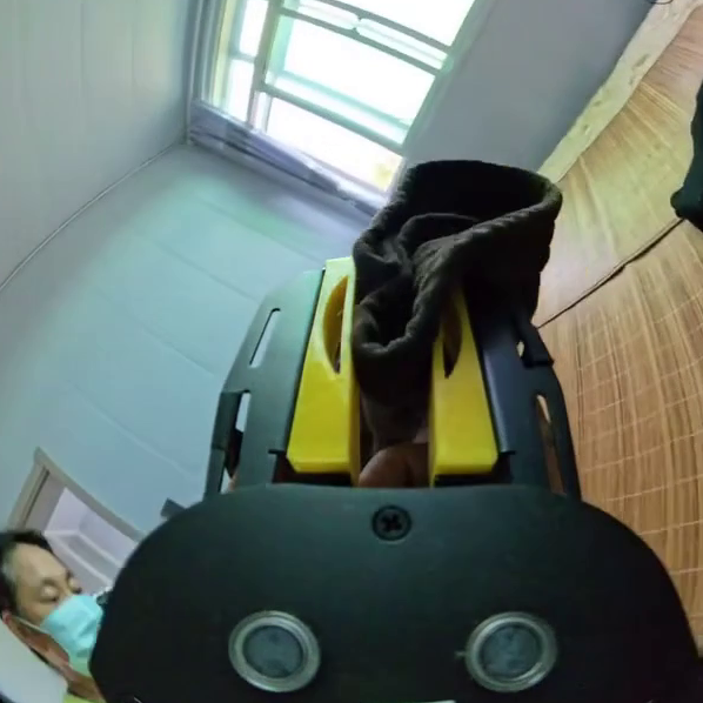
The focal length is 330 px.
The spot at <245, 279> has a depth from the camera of 9.3 ft.
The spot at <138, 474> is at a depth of 6.5 ft.
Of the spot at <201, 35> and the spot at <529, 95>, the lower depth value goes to the spot at <529, 95>.
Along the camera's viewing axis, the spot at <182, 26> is 6.7 ft out.
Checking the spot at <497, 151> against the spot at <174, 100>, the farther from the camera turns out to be the spot at <174, 100>.
